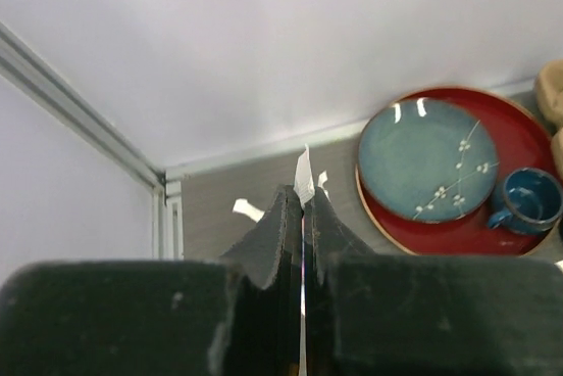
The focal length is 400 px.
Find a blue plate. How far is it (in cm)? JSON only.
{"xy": [427, 155], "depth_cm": 62.8}
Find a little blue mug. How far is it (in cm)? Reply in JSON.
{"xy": [529, 197], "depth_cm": 55.9}
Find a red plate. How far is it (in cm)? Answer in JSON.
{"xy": [520, 138], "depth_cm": 63.0}
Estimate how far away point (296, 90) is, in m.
0.611
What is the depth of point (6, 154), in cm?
41.2
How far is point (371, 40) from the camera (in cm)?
55.2
